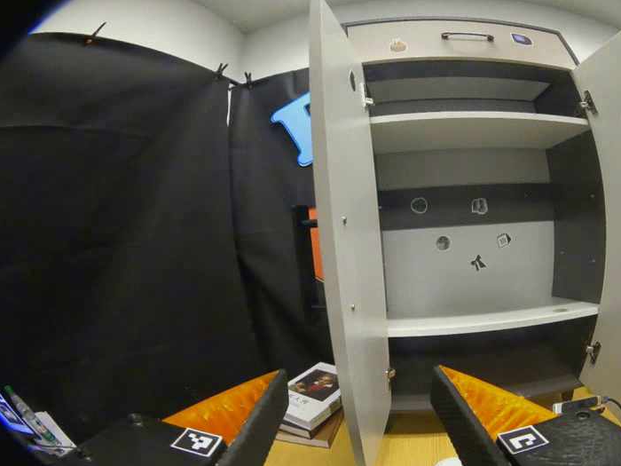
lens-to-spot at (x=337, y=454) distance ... 0.422 metres
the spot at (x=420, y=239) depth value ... 0.682 metres
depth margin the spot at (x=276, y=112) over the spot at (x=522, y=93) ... 0.511 metres
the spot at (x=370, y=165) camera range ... 0.419 metres
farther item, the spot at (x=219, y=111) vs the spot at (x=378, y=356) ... The spot at (x=219, y=111)
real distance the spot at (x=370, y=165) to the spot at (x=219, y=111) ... 0.814 metres
